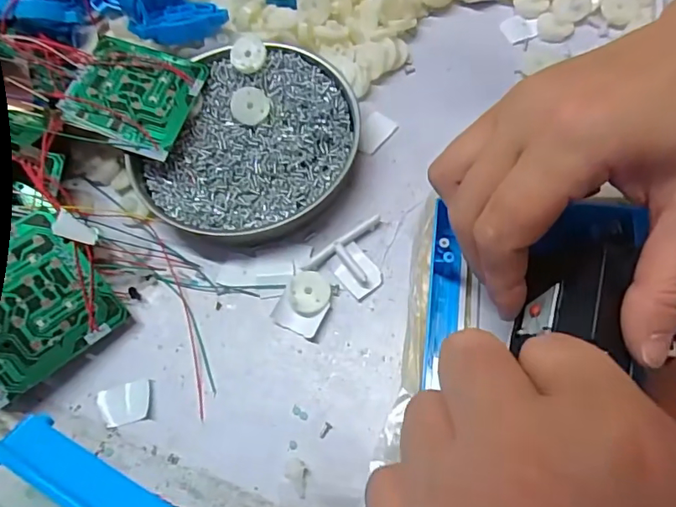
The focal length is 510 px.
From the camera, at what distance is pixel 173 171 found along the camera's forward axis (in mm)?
311

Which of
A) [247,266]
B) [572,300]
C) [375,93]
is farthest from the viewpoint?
[375,93]

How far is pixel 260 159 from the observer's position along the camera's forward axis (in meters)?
0.313

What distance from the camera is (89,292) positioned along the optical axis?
0.883 feet

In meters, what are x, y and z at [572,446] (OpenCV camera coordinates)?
(0.047, 0.038, 0.102)

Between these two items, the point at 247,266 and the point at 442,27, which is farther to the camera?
the point at 442,27

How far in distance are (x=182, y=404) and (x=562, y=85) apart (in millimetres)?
222

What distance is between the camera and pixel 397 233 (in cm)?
28.9

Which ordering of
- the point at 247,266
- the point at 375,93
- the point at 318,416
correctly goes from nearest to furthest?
the point at 318,416 → the point at 247,266 → the point at 375,93

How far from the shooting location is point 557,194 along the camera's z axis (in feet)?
0.550

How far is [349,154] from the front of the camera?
12.08 inches

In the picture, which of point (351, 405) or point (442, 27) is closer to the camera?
point (351, 405)

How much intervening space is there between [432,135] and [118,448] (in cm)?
24.4

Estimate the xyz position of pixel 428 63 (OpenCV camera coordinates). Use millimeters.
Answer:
(59, -125, 338)

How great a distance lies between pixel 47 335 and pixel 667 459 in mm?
265

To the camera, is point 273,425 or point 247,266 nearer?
point 273,425

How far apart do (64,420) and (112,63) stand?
0.210 metres

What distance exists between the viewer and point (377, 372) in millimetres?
258

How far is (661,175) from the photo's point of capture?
167mm

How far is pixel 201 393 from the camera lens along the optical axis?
0.262 m

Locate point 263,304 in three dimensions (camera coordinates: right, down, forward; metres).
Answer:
(-0.040, 0.028, 0.279)

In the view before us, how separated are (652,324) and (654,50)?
0.304 ft

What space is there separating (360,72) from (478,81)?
0.247 ft
